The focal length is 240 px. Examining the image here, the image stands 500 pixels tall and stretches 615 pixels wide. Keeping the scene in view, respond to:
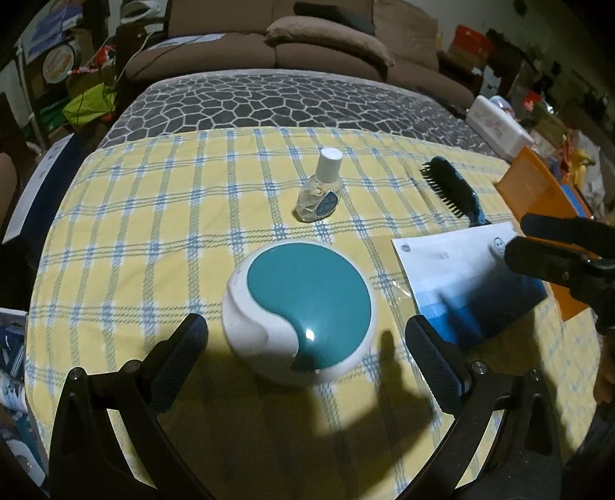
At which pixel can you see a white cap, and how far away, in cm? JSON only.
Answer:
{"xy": [329, 165], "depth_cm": 13.3}

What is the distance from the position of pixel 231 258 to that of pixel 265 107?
22.4 centimetres

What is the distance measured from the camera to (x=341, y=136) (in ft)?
0.803

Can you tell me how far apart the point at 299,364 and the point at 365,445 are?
6.2cm

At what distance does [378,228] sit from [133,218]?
186 millimetres

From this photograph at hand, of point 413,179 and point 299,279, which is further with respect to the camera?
point 413,179

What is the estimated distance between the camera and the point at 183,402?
88 millimetres

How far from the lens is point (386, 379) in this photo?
0.366ft

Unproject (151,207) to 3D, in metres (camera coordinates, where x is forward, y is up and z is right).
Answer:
(0.151, 0.031, -0.117)

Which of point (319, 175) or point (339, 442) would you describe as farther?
point (319, 175)

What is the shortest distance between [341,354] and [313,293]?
32mm

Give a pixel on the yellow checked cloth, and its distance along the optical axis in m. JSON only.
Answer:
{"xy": [154, 231], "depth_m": 0.140}

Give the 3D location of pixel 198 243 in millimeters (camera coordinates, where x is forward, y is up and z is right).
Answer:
(142, 3, -69)

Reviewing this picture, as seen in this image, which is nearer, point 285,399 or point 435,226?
point 285,399

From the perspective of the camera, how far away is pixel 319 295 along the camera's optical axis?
4.47 inches

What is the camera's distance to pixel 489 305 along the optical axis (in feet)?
0.466

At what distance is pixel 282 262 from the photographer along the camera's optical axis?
12.1 centimetres

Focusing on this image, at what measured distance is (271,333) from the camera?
99 millimetres

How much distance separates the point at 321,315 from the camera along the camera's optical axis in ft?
0.353
